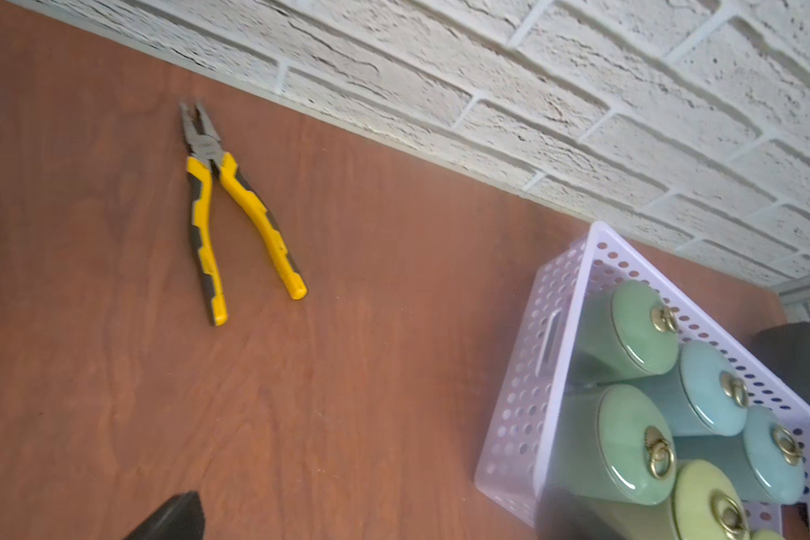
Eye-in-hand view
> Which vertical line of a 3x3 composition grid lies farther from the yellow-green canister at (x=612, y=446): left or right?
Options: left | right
left
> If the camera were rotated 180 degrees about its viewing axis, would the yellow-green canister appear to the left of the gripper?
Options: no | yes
yes
